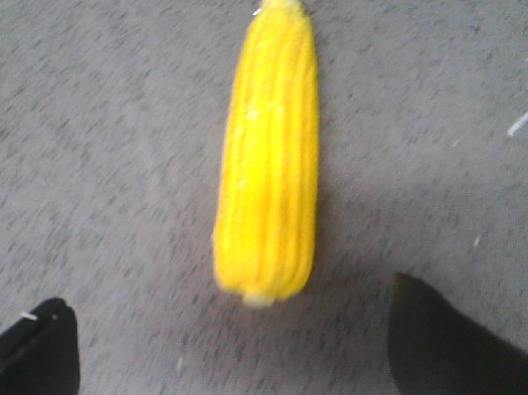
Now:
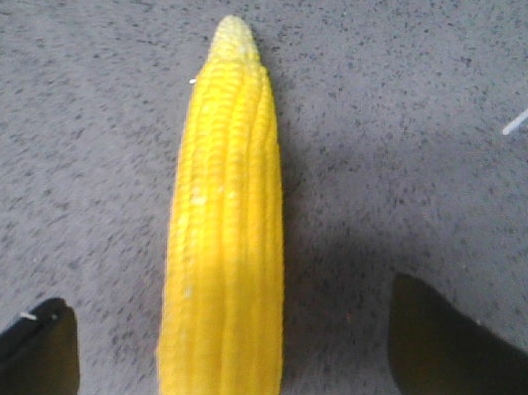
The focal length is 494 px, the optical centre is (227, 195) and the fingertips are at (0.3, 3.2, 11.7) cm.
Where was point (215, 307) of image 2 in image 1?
[263, 196]
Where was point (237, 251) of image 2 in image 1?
[282, 155]
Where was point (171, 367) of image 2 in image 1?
[228, 238]
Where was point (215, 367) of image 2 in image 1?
[262, 239]
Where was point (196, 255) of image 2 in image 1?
[248, 157]
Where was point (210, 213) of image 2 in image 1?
[261, 125]
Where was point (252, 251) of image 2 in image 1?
[293, 157]
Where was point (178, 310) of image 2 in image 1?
[234, 196]
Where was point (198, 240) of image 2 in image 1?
[250, 146]
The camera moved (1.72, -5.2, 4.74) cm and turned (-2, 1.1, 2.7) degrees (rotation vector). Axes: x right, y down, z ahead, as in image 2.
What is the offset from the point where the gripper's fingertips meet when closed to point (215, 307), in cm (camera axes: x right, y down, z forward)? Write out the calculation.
In image 1: (263, 196)
Lens distortion: small
Corrected for the turn = (263, 196) rotated by (2, -1.1, -2.7) degrees = (253, 177)
Disparity in y = 177 − 307 = -130 px
Pixels from centre = 177 − 195 = -18 px
Depth = (focal length × move down − pixels from centre × move ahead) ÷ disparity = (494 × (-5.2) − (-18) × 4.74) ÷ (-130) = (-2568.8 − (-85.32)) ÷ (-130) = -2483.48 ÷ (-130) = 19.1 cm
Right of the camera = (x − centre x) × depth ÷ focal length = (215 − 227) × 19.1 ÷ 494 = -0.5 cm
Down from the camera = (y − centre y) × depth ÷ focal length = (307 − 195) × 19.1 ÷ 494 = 4.3 cm
From the fingertips = (right, down, depth) − fingertips = (-0.5, 4.3, 19.1) − (0.3, 3.2, 11.7) = (-0.8, 1.1, 7.4) cm
Would closing now pinch that exact spot? no
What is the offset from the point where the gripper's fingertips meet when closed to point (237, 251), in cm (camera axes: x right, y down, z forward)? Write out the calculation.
In image 1: (282, 155)
Lens distortion: small
Corrected for the turn = (282, 155) rotated by (2, -1.1, -2.7) degrees = (270, 135)
Disparity in y = 135 − 251 = -116 px
Pixels from centre = 135 − 195 = -60 px
Depth = (focal length × move down − pixels from centre × move ahead) ÷ disparity = (494 × (-5.2) − (-60) × 4.74) ÷ (-116) = (-2568.8 − (-284.4)) ÷ (-116) = -2284.4 ÷ (-116) = 19.7 cm
Right of the camera = (x − centre x) × depth ÷ focal length = (237 − 227) × 19.7 ÷ 494 = 0.4 cm
Down from the camera = (y − centre y) × depth ÷ focal length = (251 − 195) × 19.7 ÷ 494 = 2.2 cm
From the fingertips = (right, down, depth) − fingertips = (0.4, 2.2, 19.7) − (0.3, 3.2, 11.7) = (0.1, -1.0, 8.0) cm
Would closing now pinch that exact spot? no
